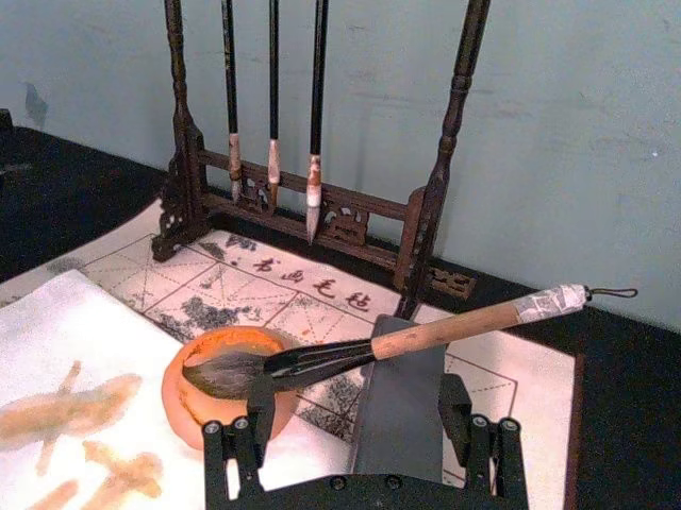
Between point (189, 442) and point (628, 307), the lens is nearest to point (189, 442).
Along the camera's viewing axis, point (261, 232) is nineteen inches out.
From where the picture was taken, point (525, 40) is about fourteen inches away.
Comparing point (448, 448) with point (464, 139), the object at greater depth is point (464, 139).
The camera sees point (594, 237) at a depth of fifteen inches.
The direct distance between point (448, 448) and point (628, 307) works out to ten inches.
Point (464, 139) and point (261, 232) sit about ten inches from each other.
